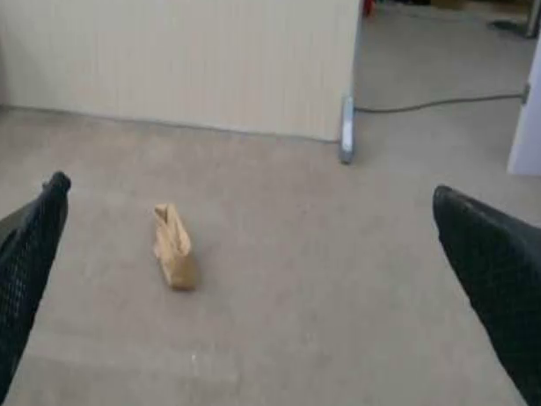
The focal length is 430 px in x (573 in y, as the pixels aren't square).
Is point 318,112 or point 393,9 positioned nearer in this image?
point 318,112

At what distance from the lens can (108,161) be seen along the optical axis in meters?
1.17

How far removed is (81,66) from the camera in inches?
53.81

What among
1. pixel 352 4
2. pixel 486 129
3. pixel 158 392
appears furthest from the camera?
pixel 486 129

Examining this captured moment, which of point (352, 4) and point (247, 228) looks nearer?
point (247, 228)

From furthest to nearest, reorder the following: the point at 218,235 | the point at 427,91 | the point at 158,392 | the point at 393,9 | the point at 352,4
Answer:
1. the point at 393,9
2. the point at 427,91
3. the point at 352,4
4. the point at 218,235
5. the point at 158,392

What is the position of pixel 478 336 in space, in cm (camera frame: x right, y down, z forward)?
(34.8, 17.0, 77.0)

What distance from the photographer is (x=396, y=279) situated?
2.858 feet

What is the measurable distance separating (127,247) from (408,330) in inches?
21.68

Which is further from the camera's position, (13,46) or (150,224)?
(13,46)

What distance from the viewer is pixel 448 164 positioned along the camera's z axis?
4.327ft

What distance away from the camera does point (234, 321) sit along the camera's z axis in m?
0.74

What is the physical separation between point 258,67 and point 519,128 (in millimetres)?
743

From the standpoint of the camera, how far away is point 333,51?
1.32 m

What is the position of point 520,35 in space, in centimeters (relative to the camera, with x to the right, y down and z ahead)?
(165.3, -83.9, 307.9)

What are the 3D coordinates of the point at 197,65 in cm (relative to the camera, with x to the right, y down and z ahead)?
(-23.2, -32.5, 134.7)

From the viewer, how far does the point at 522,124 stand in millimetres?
1261

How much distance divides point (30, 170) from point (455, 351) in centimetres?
103.4

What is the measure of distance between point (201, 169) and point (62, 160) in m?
0.39

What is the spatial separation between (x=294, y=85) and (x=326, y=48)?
0.12 m

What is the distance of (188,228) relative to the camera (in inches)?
37.24

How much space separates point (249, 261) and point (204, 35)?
672 millimetres

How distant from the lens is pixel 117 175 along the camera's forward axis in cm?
110.8
